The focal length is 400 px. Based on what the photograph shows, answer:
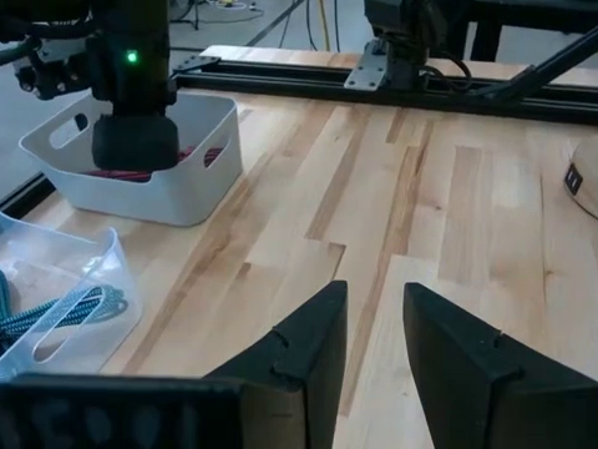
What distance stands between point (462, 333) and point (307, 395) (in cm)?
3.1

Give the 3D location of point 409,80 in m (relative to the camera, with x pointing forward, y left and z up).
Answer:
(0.555, -0.155, 0.202)

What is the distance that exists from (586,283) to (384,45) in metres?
0.494

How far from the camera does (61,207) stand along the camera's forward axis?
472mm

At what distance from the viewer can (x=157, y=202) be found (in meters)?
0.399

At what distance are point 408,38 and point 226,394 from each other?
1.841 feet

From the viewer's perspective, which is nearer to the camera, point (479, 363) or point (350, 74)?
point (479, 363)

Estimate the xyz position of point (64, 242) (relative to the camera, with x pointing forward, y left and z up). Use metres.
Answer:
(0.372, 0.207, -0.016)

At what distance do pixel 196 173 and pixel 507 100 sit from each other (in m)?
0.405

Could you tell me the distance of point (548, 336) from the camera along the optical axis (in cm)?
29.3

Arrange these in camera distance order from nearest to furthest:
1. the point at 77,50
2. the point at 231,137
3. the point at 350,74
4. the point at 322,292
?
the point at 322,292
the point at 77,50
the point at 231,137
the point at 350,74

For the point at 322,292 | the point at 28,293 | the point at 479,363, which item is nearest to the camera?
the point at 479,363

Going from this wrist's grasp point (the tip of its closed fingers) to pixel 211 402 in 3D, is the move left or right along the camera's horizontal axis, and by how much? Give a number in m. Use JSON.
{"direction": "left", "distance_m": 0.026}

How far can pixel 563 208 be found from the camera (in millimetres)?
391

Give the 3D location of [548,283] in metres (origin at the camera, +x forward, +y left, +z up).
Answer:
(0.328, -0.214, -0.051)

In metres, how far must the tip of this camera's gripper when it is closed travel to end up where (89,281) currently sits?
0.240

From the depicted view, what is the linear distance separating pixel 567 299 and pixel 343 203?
22.4 cm

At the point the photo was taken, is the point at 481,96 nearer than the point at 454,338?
No

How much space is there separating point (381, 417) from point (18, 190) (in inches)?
17.74

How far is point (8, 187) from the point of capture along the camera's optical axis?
6.692 feet

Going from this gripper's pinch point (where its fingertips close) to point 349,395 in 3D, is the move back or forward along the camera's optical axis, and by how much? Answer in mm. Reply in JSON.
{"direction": "forward", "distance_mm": 170}

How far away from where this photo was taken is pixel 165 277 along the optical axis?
0.377 metres

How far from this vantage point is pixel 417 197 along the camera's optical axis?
42.4 centimetres

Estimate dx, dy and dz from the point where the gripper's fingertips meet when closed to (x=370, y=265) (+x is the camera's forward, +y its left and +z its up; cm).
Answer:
(25.5, -4.7, -1.7)

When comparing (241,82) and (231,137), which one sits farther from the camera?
(241,82)

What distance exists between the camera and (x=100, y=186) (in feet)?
1.358

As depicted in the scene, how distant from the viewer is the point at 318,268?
36.7cm
